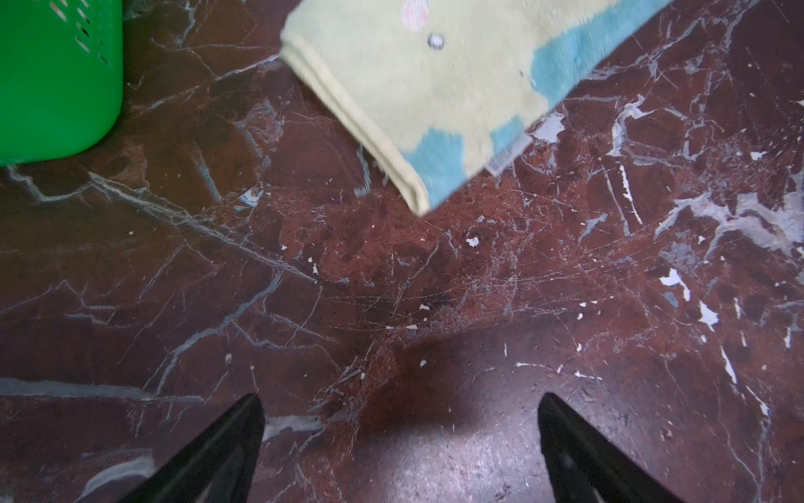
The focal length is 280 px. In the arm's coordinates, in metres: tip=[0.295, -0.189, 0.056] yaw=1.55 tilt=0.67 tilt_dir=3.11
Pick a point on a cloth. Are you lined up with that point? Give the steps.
Cloth: at (436, 77)
Going straight down, the gripper lands at: (396, 380)
Error right in the image ≈ 0.021 m
Error up in the image ≈ 0.146 m
Image right, in the arm's axes = (cos(yaw), sin(yaw)) = (cos(1.55), sin(1.55)) = (0.021, 1.000)
Image up, in the arm's axes = (-sin(yaw), cos(yaw)) = (-1.000, 0.021)
Move = error right · image right + error up · image up = 0.021 · (0.021, 1.000) + 0.146 · (-1.000, 0.021) = (-0.146, 0.024) m
New position = tip + move = (0.295, -0.189) + (-0.146, 0.024) = (0.149, -0.165) m
Length of the move = √((-0.146)² + 0.024²) = 0.148 m
Lined up (within 0.02 m)? 0.148 ≥ 0.02, so no
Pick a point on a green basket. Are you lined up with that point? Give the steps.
Green basket: at (79, 56)
Going straight down, the gripper lands at: (396, 380)
Error right in the image ≈ -0.148 m
Error up in the image ≈ 0.139 m
Image right, in the arm's axes = (cos(yaw), sin(yaw)) = (cos(1.55), sin(1.55)) = (0.021, 1.000)
Image up, in the arm's axes = (-sin(yaw), cos(yaw)) = (-1.000, 0.021)
Move = error right · image right + error up · image up = -0.148 · (0.021, 1.000) + 0.139 · (-1.000, 0.021) = (-0.142, -0.145) m
New position = tip + move = (0.295, -0.189) + (-0.142, -0.145) = (0.153, -0.334) m
Length of the move = √((-0.142)² + (-0.145)²) = 0.203 m
Lined up (within 0.02 m)? 0.203 ≥ 0.02, so no
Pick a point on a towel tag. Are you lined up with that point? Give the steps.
Towel tag: at (501, 161)
Going straight down, the gripper lands at: (396, 380)
Error right in the image ≈ 0.059 m
Error up in the image ≈ 0.109 m
Image right, in the arm's axes = (cos(yaw), sin(yaw)) = (cos(1.55), sin(1.55)) = (0.021, 1.000)
Image up, in the arm's axes = (-sin(yaw), cos(yaw)) = (-1.000, 0.021)
Move = error right · image right + error up · image up = 0.059 · (0.021, 1.000) + 0.109 · (-1.000, 0.021) = (-0.108, 0.061) m
New position = tip + move = (0.295, -0.189) + (-0.108, 0.061) = (0.187, -0.128) m
Length of the move = √((-0.108)² + 0.061²) = 0.124 m
Lined up (within 0.02 m)? 0.124 ≥ 0.02, so no
